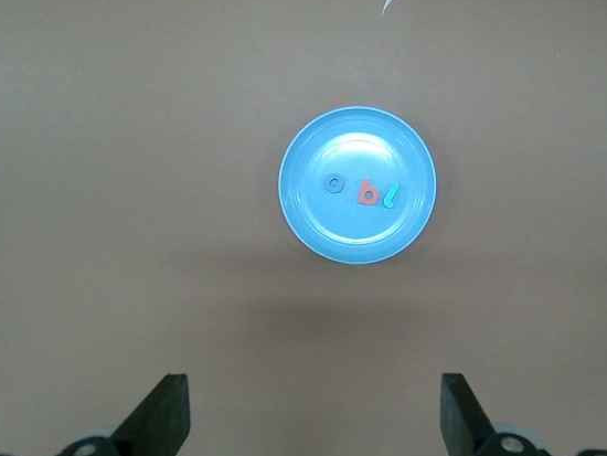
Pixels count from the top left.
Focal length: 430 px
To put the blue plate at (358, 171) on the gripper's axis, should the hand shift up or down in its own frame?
up
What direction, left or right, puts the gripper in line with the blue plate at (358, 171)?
right
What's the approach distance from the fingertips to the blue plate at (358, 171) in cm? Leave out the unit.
39.5
